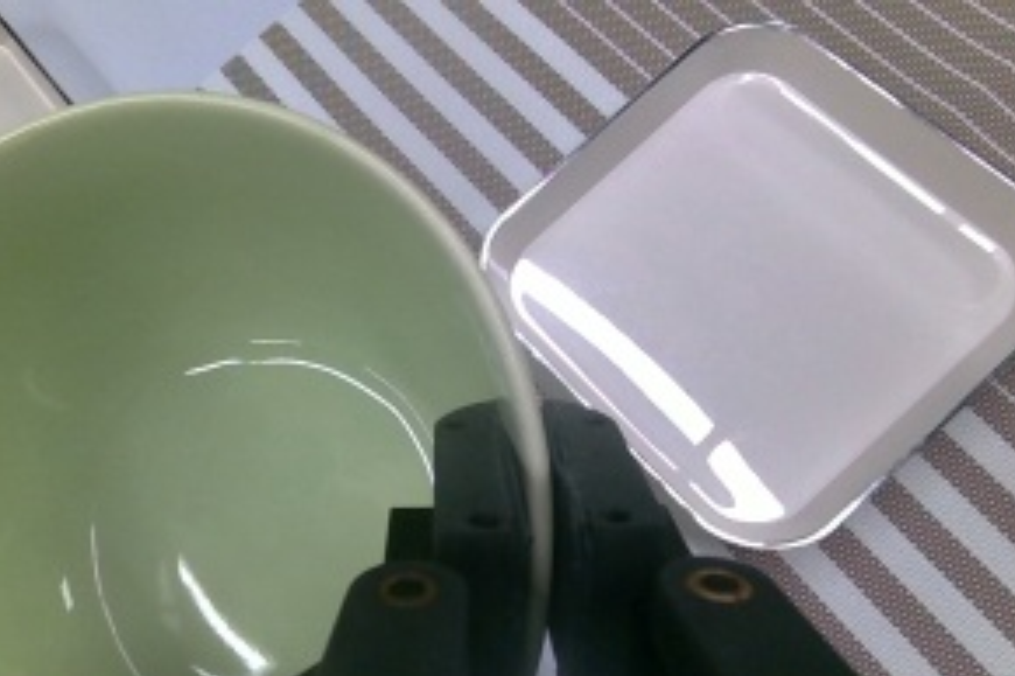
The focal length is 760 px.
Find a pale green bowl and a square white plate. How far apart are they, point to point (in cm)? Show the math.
Pale green bowl: at (99, 474), depth ~ 14.8 cm
Square white plate: at (778, 264), depth ~ 27.0 cm
Offset across the image ~ 19.6 cm
Depth offset = 27.0 - 14.8 = 12.2 cm
Straight-line distance = sqrt(offset across the image**2 + depth offset**2) = sqrt(19.6**2 + 12.2**2) = 23.1 cm
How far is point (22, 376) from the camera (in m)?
0.13
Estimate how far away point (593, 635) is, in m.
0.08
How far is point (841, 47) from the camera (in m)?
0.28
